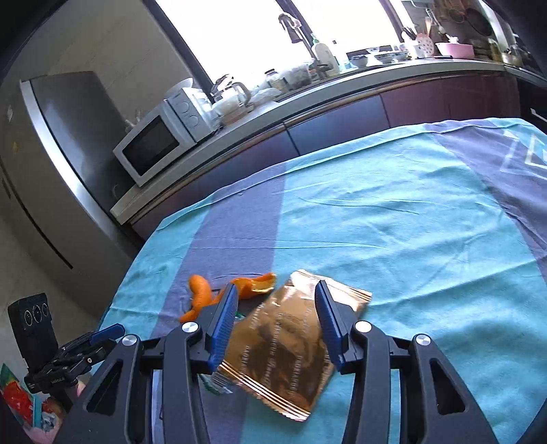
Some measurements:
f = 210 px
I need to know which of point [210, 226] and the counter at [342, 85] is farther from the camera. -> the counter at [342, 85]
Let me know the depth of point [374, 311]. -> 13.1 cm
In this picture, how far from the camera is point [235, 393]? -> 13.0 cm
Less than 10 cm between the lens and point [252, 254]? Yes or no? -> no
What's the straight distance from point [356, 236] over to the counter at [342, 85]? -> 55.9 cm
